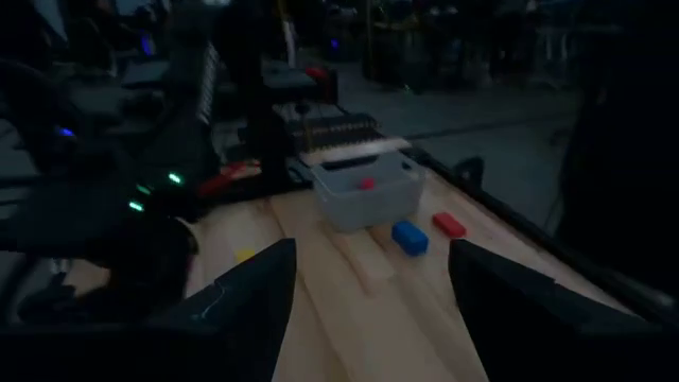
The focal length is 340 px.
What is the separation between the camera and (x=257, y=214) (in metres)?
0.668

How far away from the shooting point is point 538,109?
3913mm

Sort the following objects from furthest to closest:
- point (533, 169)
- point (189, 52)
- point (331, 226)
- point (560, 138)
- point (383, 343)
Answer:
point (560, 138) → point (533, 169) → point (331, 226) → point (383, 343) → point (189, 52)

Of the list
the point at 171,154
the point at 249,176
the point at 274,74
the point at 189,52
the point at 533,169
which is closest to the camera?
the point at 171,154

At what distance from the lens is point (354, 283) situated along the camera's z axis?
50.4cm

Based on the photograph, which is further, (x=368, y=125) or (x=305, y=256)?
(x=368, y=125)

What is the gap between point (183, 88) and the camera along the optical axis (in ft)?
1.099

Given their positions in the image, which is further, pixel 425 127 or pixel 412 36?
pixel 412 36

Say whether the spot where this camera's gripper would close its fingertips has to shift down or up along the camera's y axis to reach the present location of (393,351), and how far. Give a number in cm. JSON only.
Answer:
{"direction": "down", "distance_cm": 16.8}

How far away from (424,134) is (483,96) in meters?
1.680

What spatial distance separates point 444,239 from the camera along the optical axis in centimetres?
59.1

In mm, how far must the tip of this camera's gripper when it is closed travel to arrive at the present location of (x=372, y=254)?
460

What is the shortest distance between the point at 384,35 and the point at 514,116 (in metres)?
2.090

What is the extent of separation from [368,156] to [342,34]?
4.819 m

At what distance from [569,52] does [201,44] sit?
16.972ft

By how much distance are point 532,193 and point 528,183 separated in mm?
163

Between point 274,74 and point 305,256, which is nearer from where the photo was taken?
point 305,256

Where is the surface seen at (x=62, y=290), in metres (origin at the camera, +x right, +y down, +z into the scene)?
(-0.406, 0.140, 0.494)

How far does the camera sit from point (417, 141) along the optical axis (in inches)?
124.98

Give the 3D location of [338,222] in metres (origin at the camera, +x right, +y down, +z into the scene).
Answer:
(-0.007, 0.050, 0.598)

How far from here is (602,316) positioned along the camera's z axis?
0.199ft

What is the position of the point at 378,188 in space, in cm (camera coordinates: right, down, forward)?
(5.9, -0.8, 58.9)

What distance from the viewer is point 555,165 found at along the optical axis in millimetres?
2700

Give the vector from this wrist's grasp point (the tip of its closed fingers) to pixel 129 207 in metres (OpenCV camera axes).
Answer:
(-0.150, -0.009, 0.116)

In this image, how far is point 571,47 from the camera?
4.238 m

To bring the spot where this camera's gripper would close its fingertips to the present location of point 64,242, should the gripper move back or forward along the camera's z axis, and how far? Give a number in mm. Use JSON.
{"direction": "forward", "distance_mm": 95}

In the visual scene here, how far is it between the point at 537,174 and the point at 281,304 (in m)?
2.879
